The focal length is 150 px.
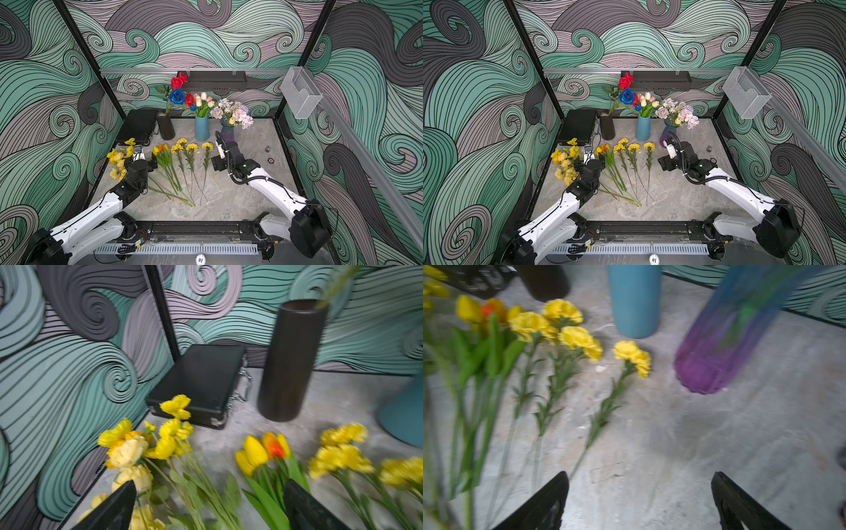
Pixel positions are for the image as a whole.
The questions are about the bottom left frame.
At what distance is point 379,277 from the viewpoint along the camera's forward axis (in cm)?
33.2

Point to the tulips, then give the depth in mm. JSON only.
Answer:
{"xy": [255, 455], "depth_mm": 238}

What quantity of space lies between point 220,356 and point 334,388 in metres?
0.32

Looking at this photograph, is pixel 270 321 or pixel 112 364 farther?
pixel 270 321

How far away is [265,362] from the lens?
298 mm

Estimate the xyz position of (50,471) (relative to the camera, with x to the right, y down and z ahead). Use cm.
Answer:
(-29.5, 12.4, 27.5)

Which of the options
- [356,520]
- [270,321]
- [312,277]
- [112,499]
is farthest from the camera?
[270,321]

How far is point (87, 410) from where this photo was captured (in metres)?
0.32

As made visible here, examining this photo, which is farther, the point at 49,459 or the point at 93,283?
the point at 93,283

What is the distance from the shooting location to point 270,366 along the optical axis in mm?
287

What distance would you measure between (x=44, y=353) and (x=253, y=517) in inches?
16.51

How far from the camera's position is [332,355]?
452mm

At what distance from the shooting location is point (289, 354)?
0.24m

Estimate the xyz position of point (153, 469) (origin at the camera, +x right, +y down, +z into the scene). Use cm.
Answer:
(-10.0, 11.8, 27.2)

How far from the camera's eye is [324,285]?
367 millimetres

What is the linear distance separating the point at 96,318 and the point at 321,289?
0.53m

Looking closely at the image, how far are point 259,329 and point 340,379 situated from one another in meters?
0.27

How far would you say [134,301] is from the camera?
1.316 feet
